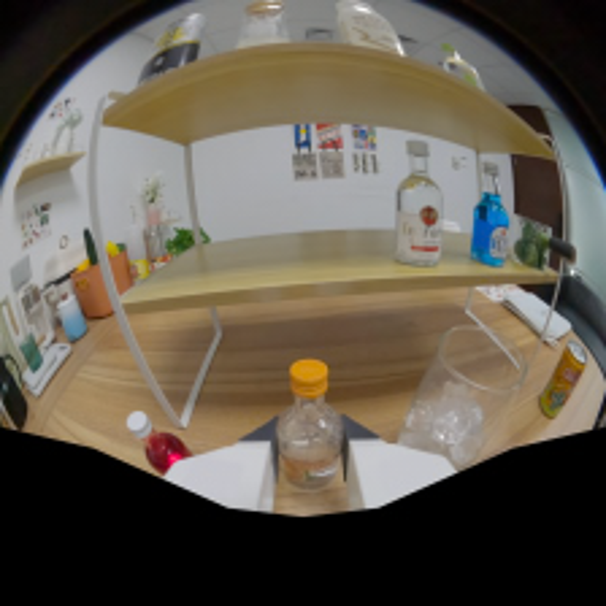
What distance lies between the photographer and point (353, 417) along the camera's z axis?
227 mm

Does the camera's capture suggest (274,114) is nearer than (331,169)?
Yes

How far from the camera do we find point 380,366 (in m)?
0.295

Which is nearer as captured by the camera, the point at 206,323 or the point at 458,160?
the point at 206,323

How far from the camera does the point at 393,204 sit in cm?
180.7

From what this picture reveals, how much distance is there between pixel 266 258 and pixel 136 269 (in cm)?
56.4

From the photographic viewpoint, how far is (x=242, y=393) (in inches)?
10.58

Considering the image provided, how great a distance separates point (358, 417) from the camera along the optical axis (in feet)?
0.740

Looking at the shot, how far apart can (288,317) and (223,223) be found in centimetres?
168.3

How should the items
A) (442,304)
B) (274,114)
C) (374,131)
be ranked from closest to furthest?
(274,114)
(442,304)
(374,131)

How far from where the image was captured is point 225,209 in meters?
1.770

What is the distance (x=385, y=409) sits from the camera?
0.756 feet

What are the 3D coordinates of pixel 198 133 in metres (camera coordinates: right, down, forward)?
(-0.133, -0.219, 0.219)

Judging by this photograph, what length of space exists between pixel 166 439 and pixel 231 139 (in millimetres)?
2051

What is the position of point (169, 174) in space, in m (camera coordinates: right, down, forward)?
(-0.994, -0.967, 1.342)

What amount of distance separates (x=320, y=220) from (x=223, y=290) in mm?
1855

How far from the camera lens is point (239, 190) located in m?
1.712

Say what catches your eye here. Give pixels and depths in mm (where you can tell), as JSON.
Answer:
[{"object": "red label", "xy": [431, 217], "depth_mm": 140}, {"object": "small clear bottle", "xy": [309, 439]}, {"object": "two-level wooden shelf", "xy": [325, 258], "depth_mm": 191}, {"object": "wooden worktop", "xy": [244, 353], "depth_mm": 345}, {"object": "tall clear glass", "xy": [458, 399]}, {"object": "blue bottle", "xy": [491, 228], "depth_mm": 147}]
